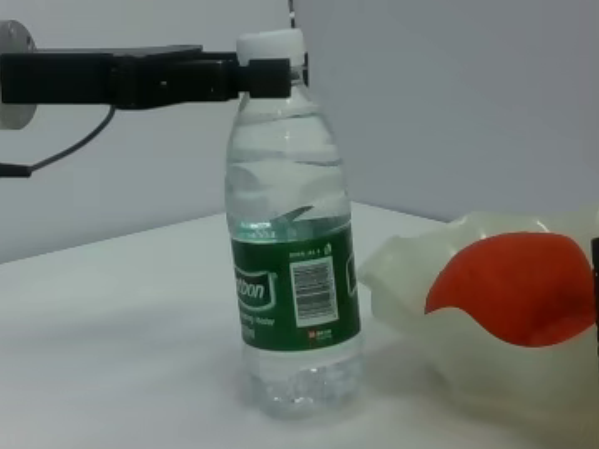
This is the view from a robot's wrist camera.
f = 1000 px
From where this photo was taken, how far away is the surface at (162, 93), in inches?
18.6
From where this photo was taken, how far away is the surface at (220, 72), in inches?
18.4
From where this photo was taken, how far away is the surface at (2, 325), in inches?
27.8
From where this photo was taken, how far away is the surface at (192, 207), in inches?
38.5
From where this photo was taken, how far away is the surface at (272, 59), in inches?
18.2
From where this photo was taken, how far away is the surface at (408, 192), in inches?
35.3
